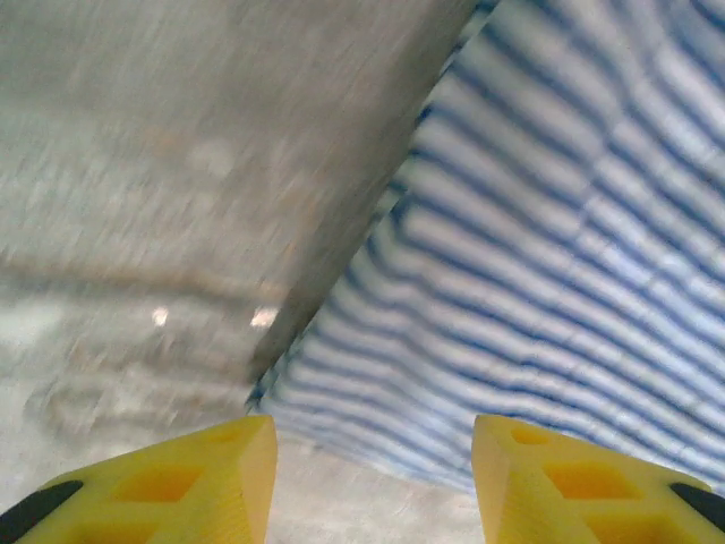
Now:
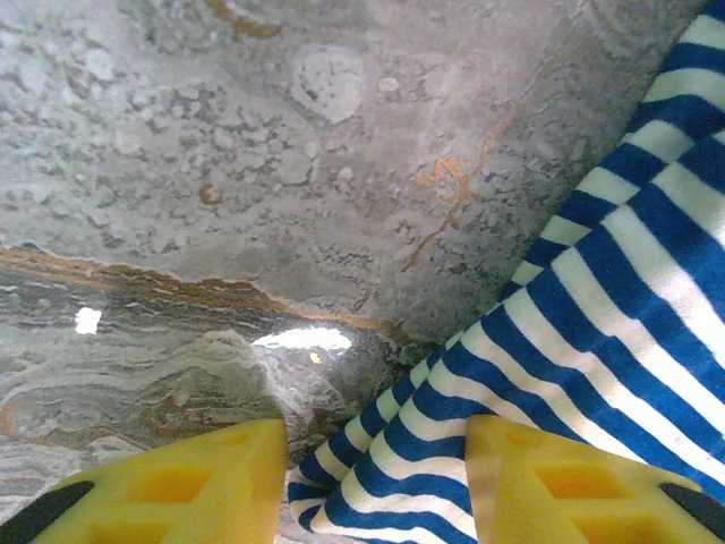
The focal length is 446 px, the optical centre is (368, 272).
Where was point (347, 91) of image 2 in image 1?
[222, 160]
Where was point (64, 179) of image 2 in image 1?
[84, 223]
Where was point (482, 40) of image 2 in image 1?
[294, 121]
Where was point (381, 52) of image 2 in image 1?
[236, 138]
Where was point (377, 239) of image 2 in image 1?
[261, 240]
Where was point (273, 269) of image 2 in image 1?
[204, 261]
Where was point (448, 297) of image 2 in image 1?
[319, 271]
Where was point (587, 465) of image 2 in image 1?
on the gripper
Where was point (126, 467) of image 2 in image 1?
on the gripper
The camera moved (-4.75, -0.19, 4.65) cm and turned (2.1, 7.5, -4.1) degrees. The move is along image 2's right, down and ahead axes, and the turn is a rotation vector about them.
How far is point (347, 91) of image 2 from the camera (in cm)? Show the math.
In image 1: (222, 160)
Lens distortion: small
With the camera's turn undone = (222, 160) rotated by (-2.1, -7.5, 4.1) degrees = (164, 159)
Shift in x = 164 - 347 = -183 px
Pixels from centre = 164 - 368 = -204 px
Depth = (focal length * move right - pixels from centre * move ahead) / shift = (446 * (-4.75) - (-204) * 4.65) / (-183) = (-2118.5 - (-948.6)) / (-183) = -1169.9 / (-183) = 6.4 cm
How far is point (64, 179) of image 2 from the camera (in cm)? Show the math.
In image 1: (84, 223)
Lens distortion: small
With the camera's turn undone = (84, 223) rotated by (-2.1, -7.5, 4.1) degrees = (0, 211)
Shift in x = 0 - 64 = -64 px
Pixels from centre = 0 - 368 = -368 px
Depth = (focal length * move right - pixels from centre * move ahead) / shift = (446 * (-4.75) - (-368) * 4.65) / (-64) = (-2118.5 - (-1711.2)) / (-64) = -407.3 / (-64) = 6.4 cm
